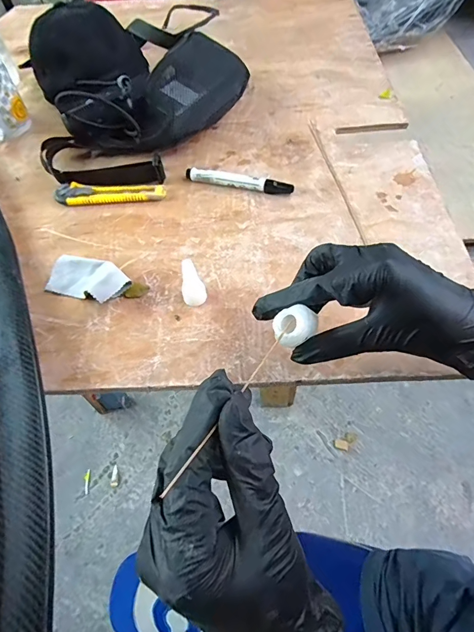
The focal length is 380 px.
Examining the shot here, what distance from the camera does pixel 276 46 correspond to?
0.737 metres

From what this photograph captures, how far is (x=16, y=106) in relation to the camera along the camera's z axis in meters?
0.580

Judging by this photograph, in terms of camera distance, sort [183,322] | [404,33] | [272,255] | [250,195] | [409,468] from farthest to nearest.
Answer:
[404,33] → [409,468] → [250,195] → [272,255] → [183,322]

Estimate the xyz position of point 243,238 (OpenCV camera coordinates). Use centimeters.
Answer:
(0.8, -9.2, 45.2)

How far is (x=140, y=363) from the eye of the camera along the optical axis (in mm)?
368

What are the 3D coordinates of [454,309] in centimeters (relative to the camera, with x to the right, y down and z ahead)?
(14.8, -0.5, 25.8)

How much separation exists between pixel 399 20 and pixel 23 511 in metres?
2.755

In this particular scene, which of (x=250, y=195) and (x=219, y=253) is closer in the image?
(x=219, y=253)

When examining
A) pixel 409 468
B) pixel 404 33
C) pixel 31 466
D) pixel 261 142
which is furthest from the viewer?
pixel 404 33

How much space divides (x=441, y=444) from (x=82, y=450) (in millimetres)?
984

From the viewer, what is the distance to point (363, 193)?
48.6 centimetres

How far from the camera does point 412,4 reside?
2070mm

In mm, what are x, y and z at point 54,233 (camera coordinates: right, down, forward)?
(-227, -102, 473)

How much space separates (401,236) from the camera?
443 millimetres

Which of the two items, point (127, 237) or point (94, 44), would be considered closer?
point (127, 237)

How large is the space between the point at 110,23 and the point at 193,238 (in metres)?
0.405

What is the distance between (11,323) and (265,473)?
29.7cm

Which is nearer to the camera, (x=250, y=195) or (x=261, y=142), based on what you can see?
(x=250, y=195)

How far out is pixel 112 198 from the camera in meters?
0.494

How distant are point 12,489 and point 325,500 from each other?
34.16 inches

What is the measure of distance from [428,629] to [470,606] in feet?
0.176

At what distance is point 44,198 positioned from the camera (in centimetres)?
51.0

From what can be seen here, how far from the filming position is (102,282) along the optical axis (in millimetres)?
401
